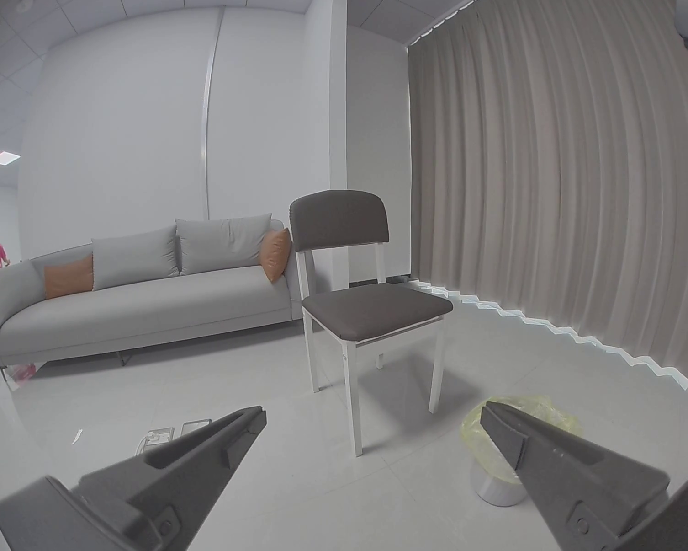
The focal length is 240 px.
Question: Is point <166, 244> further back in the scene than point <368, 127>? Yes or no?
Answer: No

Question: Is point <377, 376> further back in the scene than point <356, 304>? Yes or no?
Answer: Yes

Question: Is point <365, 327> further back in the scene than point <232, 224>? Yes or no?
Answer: No

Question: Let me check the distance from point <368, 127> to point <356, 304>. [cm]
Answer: About 218.3 centimeters

